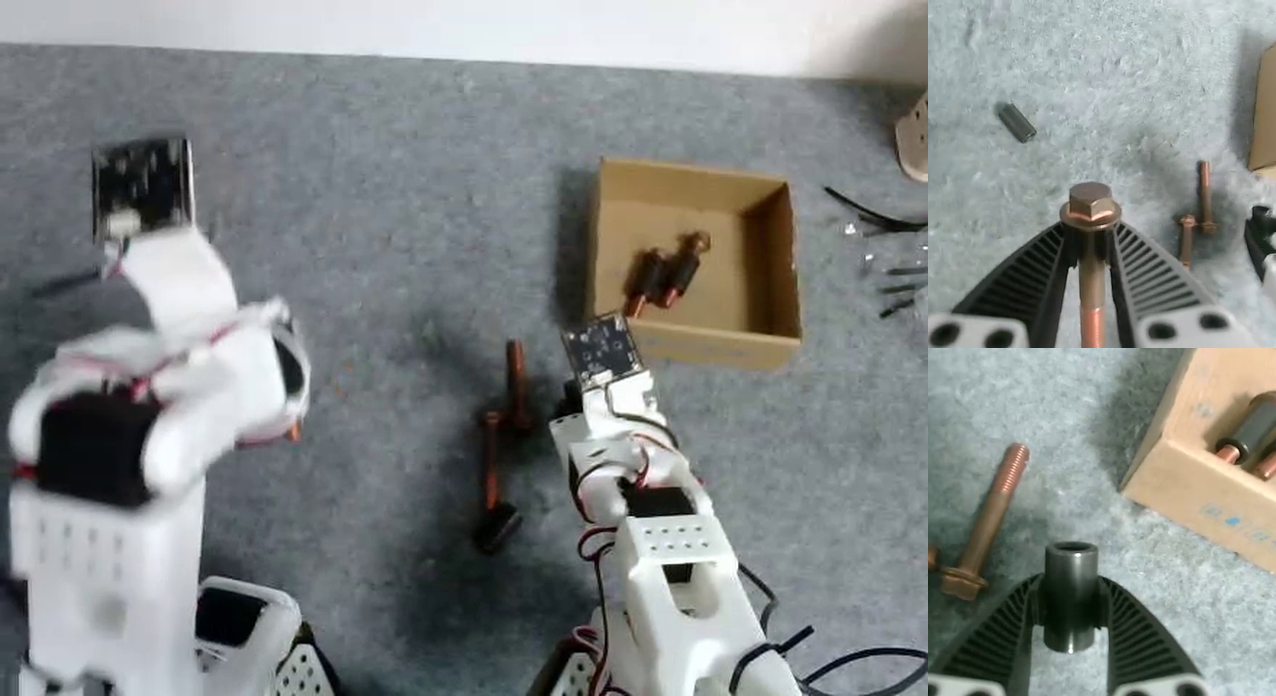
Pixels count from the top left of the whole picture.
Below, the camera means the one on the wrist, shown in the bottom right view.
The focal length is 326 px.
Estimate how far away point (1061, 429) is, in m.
0.163
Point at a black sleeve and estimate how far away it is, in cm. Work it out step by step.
Position in the image: (1071, 580)
Edge pixels: (1068, 542), (1068, 653)
Size in the image = 653 - 542 = 111 px
Physical size: about 3.8 cm
Distance = focal length * physical size / size in the image = 326 * 3.8 / 111 = 11.2 cm
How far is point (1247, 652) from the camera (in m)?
0.147
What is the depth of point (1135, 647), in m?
0.089
